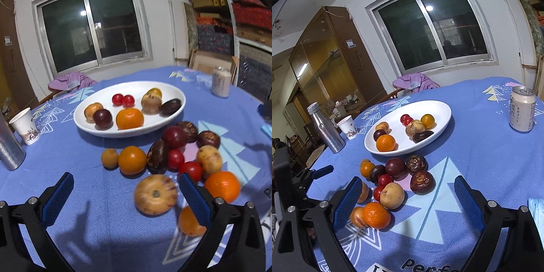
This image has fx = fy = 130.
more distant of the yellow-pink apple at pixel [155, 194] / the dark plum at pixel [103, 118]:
The dark plum.
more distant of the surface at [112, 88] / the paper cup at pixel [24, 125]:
The surface at [112, 88].
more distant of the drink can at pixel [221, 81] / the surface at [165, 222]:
The drink can at pixel [221, 81].
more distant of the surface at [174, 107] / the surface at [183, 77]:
The surface at [183, 77].
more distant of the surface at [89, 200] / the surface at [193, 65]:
The surface at [193, 65].
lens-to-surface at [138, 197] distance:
4.7 inches.
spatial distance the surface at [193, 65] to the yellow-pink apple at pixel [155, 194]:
64.0 inches.
